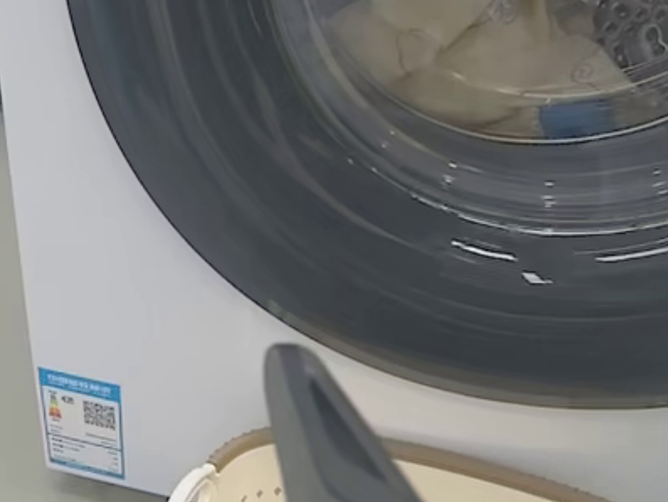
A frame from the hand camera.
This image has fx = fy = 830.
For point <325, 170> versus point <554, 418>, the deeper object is point <554, 418>.
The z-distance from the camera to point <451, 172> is 50 cm.
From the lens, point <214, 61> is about 45 cm away.
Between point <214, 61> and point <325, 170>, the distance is 9 cm.
